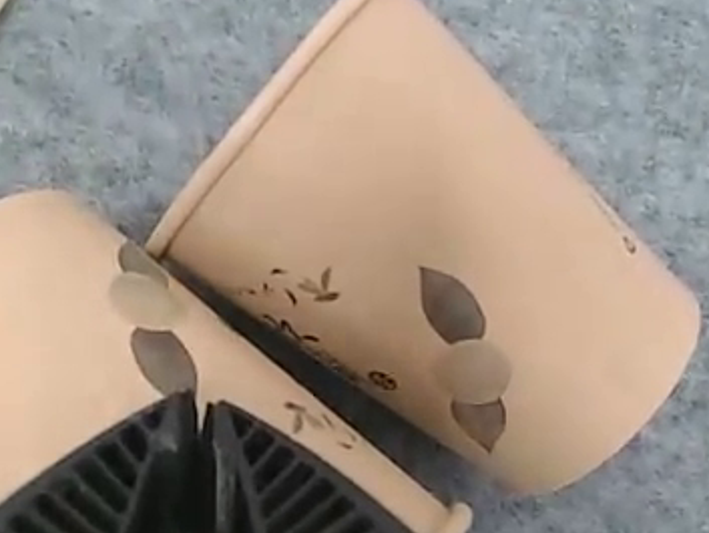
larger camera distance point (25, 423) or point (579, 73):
Point (579, 73).
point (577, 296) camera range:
156 millimeters.
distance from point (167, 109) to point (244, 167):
78 millimeters.
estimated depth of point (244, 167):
146 millimeters.
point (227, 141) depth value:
145 millimeters.
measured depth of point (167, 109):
216 millimeters.
